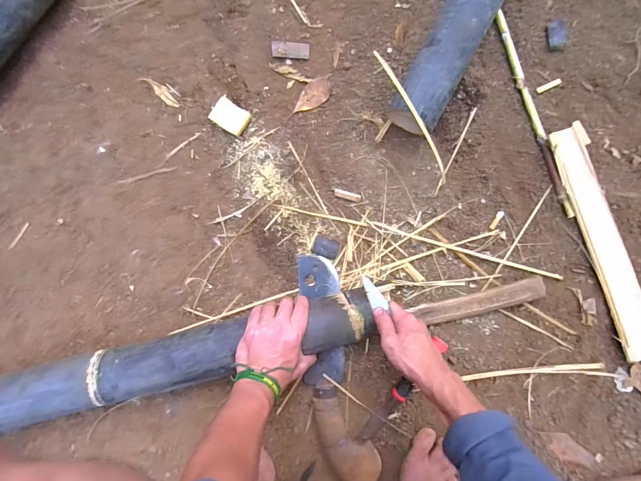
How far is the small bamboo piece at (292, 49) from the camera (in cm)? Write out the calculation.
Opposite edges: (271, 49), (309, 51)
Real size ≈ 6.8 cm
Apparent size = √((309 - 271)² + (51 - 49)²) = 38 px
Focal length ≈ 360 px
Depth = focal length × real size / apparent size = 360 × 6.8 / 38 = 64.4 cm
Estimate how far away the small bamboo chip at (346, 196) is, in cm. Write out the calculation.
Opposite edges: (333, 191), (361, 199)
Real size ≈ 5.1 cm
Apparent size = √((361 - 333)² + (199 - 191)²) = 29 px
Depth = focal length × real size / apparent size = 360 × 5.1 / 29 = 63.3 cm
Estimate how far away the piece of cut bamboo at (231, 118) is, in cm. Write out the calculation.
Opposite edges: (214, 105), (245, 127)
Real size ≈ 6.6 cm
Apparent size = √((245 - 214)² + (127 - 105)²) = 38 px
Depth = focal length × real size / apparent size = 360 × 6.6 / 38 = 62.5 cm
